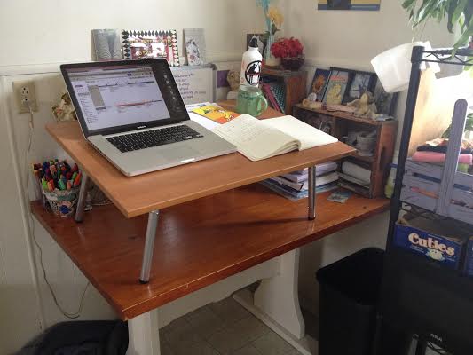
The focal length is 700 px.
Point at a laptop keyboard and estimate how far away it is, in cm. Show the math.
Position in the image: (153, 138)
Opposite edges: (106, 139), (200, 133)
Span in the image = sqrt((200 - 106)^2 + (139 - 133)^2) = 94 px
Actual span: about 28.2 cm
Depth = focal length * actual span / span in the image = 700 * 28.2 / 94 = 210.0 cm
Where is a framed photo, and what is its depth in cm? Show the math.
Position in the image: (151, 45)
Opposite edges: (122, 42), (177, 49)
Span in the image = sqrt((177 - 122)^2 + (49 - 42)^2) = 55 px
Actual span: about 19.9 cm
Depth = focal length * actual span / span in the image = 700 * 19.9 / 55 = 253.3 cm
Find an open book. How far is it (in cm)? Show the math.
Position in the image: (271, 136)
Opposite edges: (213, 131), (337, 139)
Span in the image = sqrt((337 - 213)^2 + (139 - 131)^2) = 124 px
Actual span: about 39.0 cm
Depth = focal length * actual span / span in the image = 700 * 39.0 / 124 = 220.2 cm
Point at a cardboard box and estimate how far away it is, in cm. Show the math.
Position in the image: (432, 240)
Opposite edges: (396, 227), (472, 253)
Span in the image = sqrt((472 - 396)^2 + (253 - 227)^2) = 80 px
Actual span: about 24.1 cm
Depth = focal length * actual span / span in the image = 700 * 24.1 / 80 = 210.9 cm
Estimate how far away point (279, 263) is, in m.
2.71
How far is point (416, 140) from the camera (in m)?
2.12
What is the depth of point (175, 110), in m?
2.26
